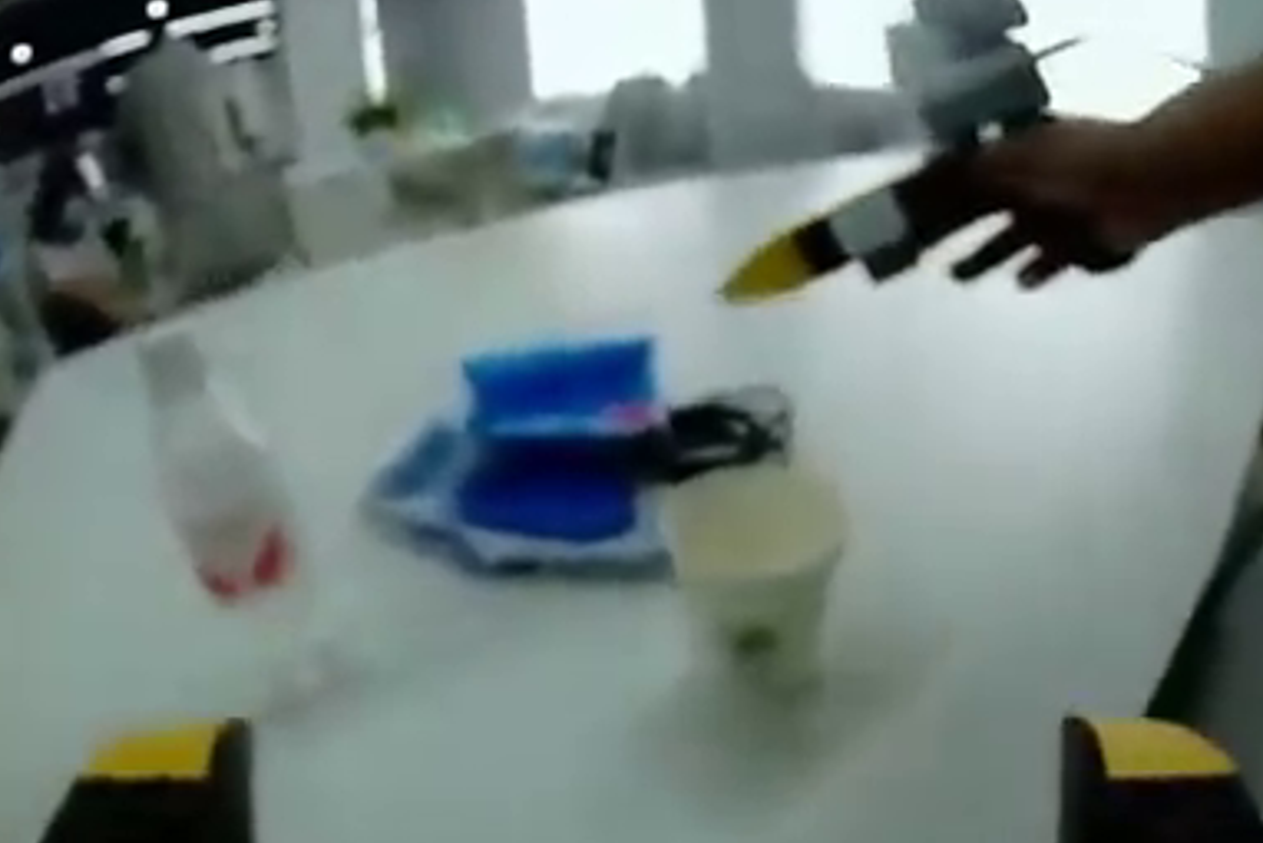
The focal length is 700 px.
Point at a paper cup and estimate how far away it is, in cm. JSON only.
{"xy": [755, 533], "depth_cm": 27.6}
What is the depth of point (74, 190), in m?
1.702
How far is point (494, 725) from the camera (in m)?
0.277
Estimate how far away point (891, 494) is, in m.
0.404
